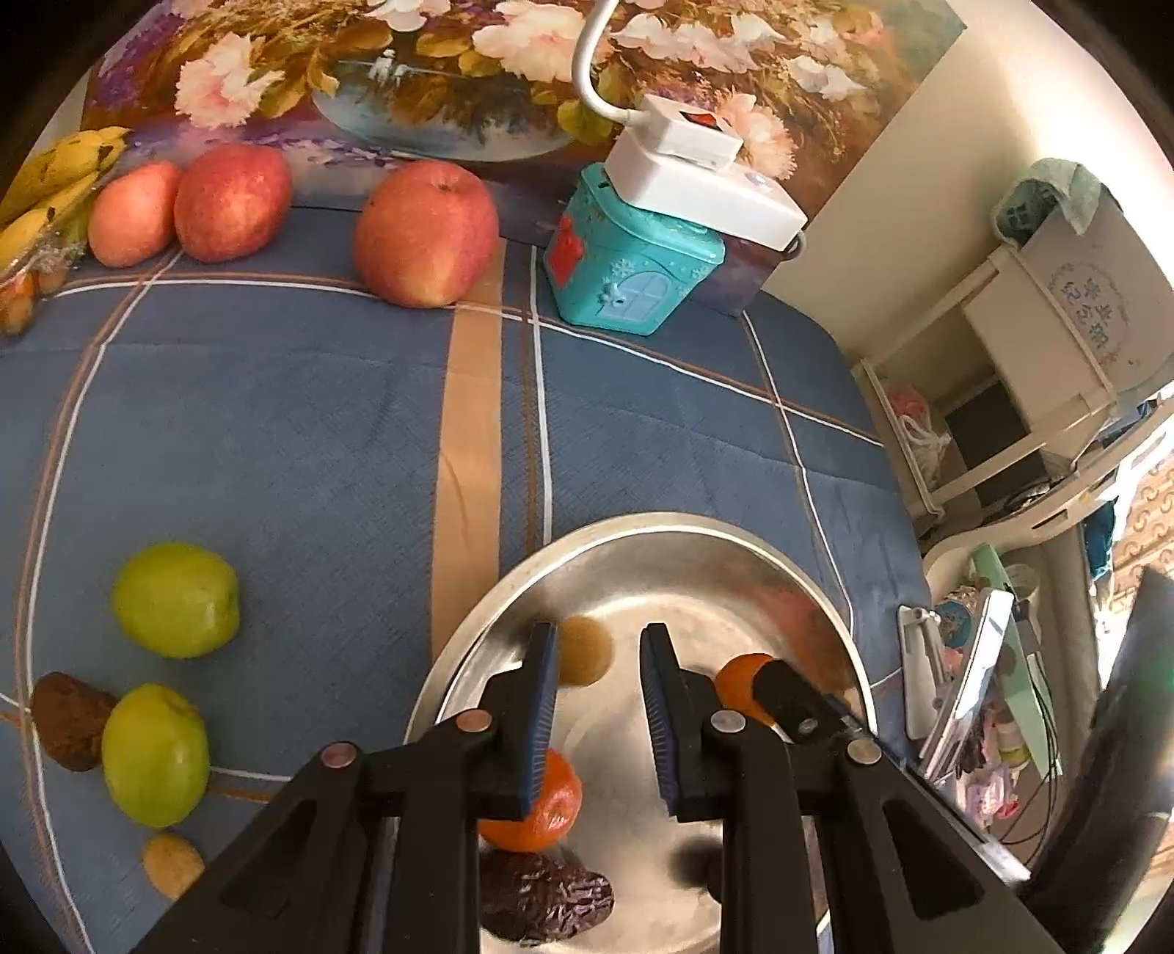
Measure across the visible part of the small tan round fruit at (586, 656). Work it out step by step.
True span ≈ 2.6 cm
Endpoints: (585, 616), (587, 684)
Span in pixels = √((587 - 585)² + (684 - 616)²) = 68 px
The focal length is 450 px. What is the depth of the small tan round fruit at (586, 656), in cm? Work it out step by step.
Distance from the camera = focal length · true span / span in pixels = 450 · 2.6 / 68 = 17.2 cm
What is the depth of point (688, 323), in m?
0.307
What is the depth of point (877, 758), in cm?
6.3
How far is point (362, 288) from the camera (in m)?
0.189
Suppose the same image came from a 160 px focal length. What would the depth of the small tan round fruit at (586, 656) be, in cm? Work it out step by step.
Distance from the camera = focal length · true span / span in pixels = 160 · 2.6 / 68 = 6.1 cm
